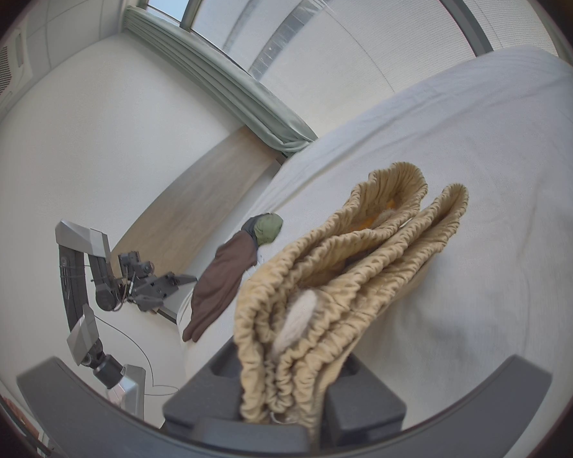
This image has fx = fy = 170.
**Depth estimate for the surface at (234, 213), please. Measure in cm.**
110.5

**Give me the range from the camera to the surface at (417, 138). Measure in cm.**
29.5

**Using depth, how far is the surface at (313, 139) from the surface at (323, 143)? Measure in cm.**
36.9

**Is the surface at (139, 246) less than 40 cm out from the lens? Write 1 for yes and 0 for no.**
0

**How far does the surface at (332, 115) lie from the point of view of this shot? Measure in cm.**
105.3

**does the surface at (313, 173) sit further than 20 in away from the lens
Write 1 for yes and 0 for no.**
1

